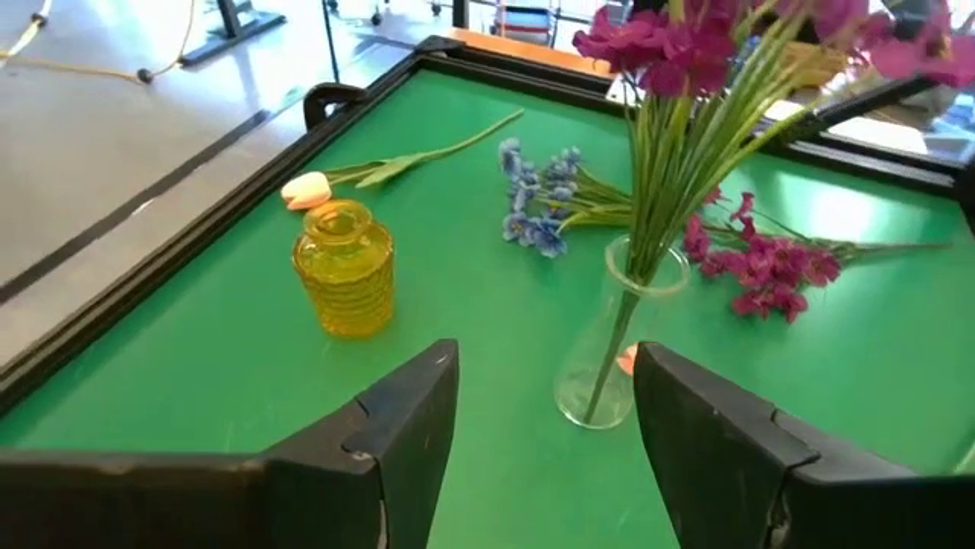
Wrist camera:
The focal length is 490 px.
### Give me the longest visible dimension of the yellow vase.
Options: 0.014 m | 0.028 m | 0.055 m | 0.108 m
0.108 m

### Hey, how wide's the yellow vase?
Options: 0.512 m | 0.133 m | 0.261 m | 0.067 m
0.067 m

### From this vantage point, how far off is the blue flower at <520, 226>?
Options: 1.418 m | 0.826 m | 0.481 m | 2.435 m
0.481 m

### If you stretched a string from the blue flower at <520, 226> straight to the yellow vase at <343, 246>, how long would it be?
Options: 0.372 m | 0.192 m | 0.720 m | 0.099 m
0.192 m

